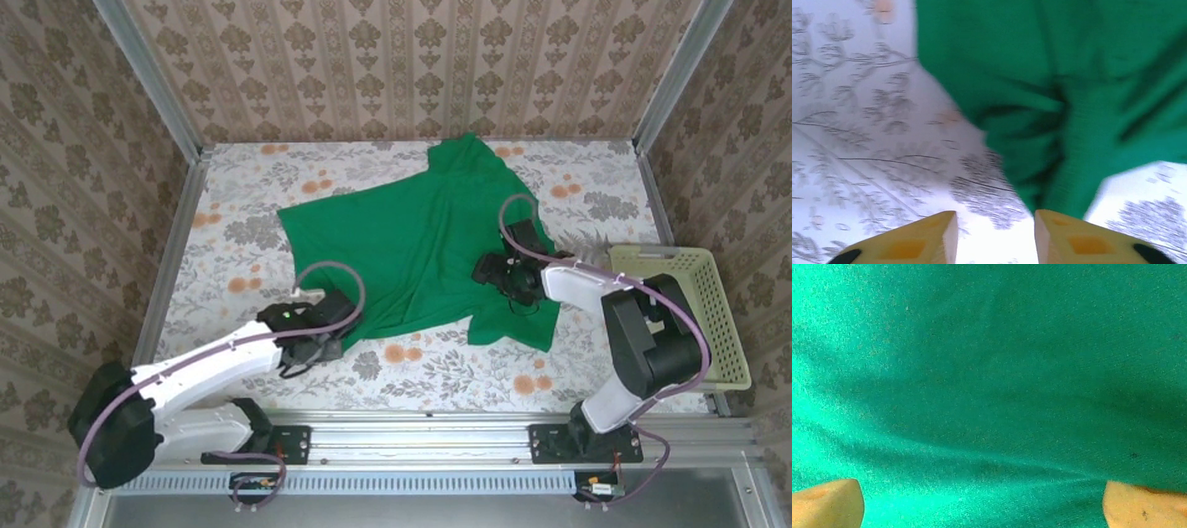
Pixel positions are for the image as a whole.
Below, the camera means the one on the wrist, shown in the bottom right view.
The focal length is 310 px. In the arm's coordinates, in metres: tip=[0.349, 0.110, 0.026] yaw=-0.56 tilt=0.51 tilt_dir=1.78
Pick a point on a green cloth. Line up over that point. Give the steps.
Green cloth: pixel (987, 344)
Going straight down, the gripper lands at: (995, 479)
Offset right in the picture ≈ -0.002 m
Offset up in the picture ≈ 0.045 m
Picture right, in the arm's axes = (cos(yaw), sin(yaw)) = (cos(-0.56), sin(-0.56)) = (0.847, -0.531)
Picture up, in the arm's axes = (-sin(yaw), cos(yaw)) = (0.531, 0.847)
Move = offset right × picture right + offset up × picture up = -0.002 × (0.847, -0.531) + 0.045 × (0.531, 0.847) = (0.022, 0.039) m
New position = tip + move = (0.349, 0.110) + (0.022, 0.039) = (0.371, 0.149) m
Distance to move = √(0.022² + 0.039²) = 0.045 m
Lined up before the move (within 0.02 m)? 0.045 ≥ 0.02, so no
